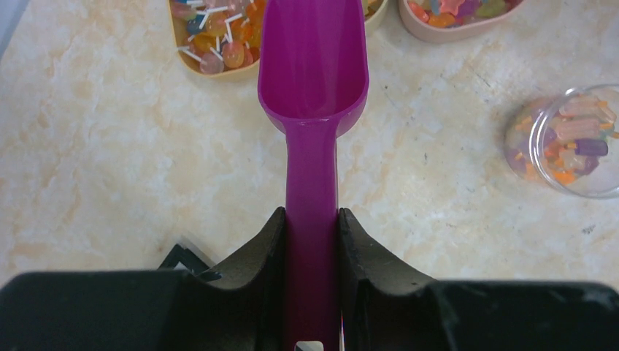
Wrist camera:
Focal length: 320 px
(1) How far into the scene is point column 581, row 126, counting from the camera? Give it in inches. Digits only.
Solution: 10.0
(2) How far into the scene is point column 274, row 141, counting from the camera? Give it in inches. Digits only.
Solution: 13.1
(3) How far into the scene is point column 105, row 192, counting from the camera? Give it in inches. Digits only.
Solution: 15.1
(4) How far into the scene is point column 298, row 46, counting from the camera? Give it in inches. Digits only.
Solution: 6.4
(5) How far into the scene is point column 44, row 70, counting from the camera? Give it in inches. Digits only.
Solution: 15.0
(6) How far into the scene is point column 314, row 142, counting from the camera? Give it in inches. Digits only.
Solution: 5.4
